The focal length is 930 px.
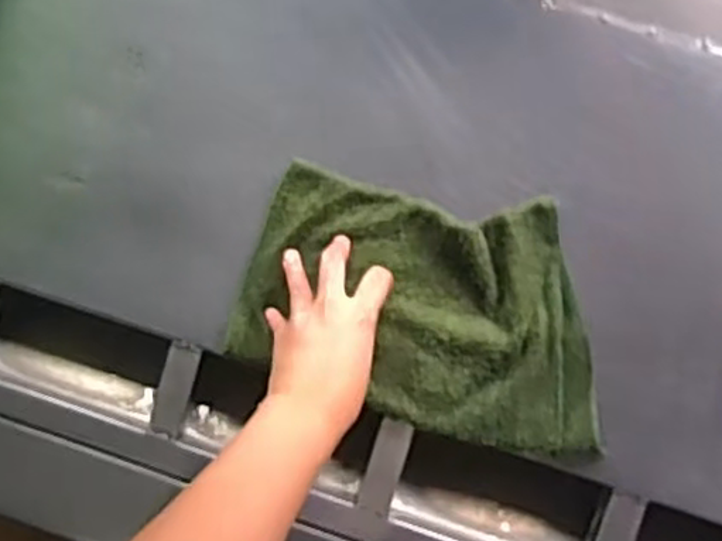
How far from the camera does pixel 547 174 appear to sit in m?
0.725

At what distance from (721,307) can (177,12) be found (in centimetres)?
46.4

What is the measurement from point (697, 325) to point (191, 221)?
0.386 m

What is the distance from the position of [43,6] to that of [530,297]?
0.430 m

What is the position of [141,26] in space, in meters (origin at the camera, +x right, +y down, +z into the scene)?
(-0.168, -0.188, 0.694)

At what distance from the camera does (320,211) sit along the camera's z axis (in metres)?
0.714

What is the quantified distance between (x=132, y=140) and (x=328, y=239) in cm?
17.0

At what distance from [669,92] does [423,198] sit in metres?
0.193

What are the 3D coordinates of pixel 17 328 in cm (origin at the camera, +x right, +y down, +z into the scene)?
(-28.2, 4.8, 74.4)

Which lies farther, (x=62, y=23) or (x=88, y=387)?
(x=88, y=387)

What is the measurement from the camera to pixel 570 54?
0.708 metres

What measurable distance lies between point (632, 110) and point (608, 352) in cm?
18.2

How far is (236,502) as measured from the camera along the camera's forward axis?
1.672 ft

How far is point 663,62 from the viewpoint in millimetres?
710

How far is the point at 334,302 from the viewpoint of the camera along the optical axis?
0.652 metres

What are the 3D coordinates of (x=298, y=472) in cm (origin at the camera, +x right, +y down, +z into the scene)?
(-3.8, 11.7, 55.8)

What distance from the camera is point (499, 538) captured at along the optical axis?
2.526 feet

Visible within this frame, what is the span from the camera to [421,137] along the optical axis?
0.721 metres

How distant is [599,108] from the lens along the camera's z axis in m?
0.714
